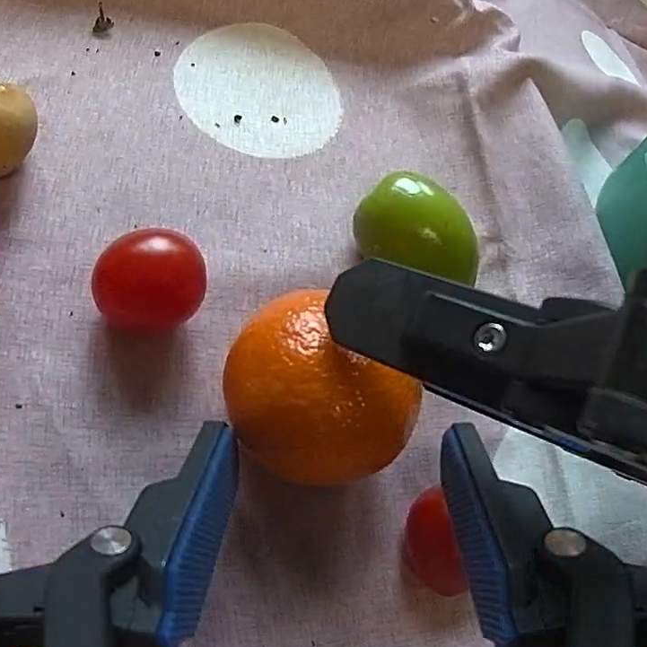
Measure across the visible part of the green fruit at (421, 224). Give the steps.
Real size ≈ 3.9 cm
Endpoints: (357, 208), (478, 238)
Size in the image = √((478 − 357)² + (238 − 208)²) = 125 px
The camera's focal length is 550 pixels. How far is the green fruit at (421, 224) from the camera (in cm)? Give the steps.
Depth = focal length × real size / size in the image = 550 × 3.9 / 125 = 17.2 cm
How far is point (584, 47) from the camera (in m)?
0.38
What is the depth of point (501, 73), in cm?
22.3
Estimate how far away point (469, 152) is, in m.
0.21
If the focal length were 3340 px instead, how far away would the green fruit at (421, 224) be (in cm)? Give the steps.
Depth = focal length × real size / size in the image = 3340 × 3.9 / 125 = 104.2 cm
